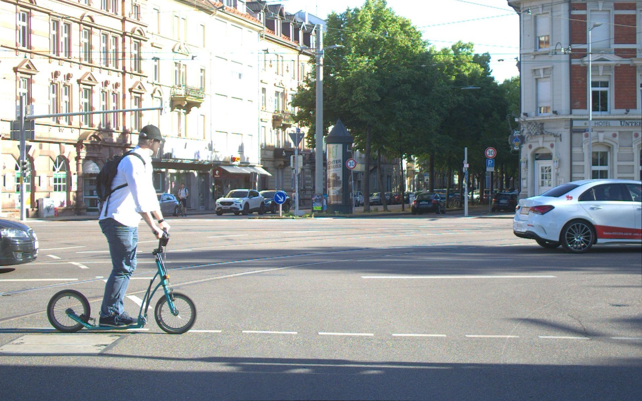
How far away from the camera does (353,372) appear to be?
8.82 meters

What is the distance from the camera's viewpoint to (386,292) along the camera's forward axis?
48.7 ft

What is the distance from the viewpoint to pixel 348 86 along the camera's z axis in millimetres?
68662

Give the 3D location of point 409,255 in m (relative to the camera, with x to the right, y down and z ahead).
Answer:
(1.70, 1.10, 21.56)

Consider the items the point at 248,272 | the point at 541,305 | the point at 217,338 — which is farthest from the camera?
the point at 248,272

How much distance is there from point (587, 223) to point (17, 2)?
1756 inches

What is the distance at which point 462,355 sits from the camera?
987cm

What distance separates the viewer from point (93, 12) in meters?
68.4

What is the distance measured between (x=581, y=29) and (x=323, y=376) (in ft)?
169

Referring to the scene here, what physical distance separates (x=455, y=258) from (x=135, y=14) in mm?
56004

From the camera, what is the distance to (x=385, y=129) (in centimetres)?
7368

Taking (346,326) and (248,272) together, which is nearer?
(346,326)

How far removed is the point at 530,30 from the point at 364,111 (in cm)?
1201

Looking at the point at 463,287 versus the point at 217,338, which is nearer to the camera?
the point at 217,338

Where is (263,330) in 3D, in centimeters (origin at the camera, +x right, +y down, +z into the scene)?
(-53, 129, 1104)

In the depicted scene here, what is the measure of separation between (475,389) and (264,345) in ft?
7.69

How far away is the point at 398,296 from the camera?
1440 centimetres

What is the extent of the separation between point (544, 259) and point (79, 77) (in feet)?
164

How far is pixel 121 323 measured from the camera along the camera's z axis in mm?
10609

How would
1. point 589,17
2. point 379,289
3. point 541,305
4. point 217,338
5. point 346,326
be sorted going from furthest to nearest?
1. point 589,17
2. point 379,289
3. point 541,305
4. point 346,326
5. point 217,338

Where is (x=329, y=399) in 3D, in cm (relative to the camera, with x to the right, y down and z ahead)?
(8, 139, 786)

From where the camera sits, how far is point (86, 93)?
67.6 metres

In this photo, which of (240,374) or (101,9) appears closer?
(240,374)
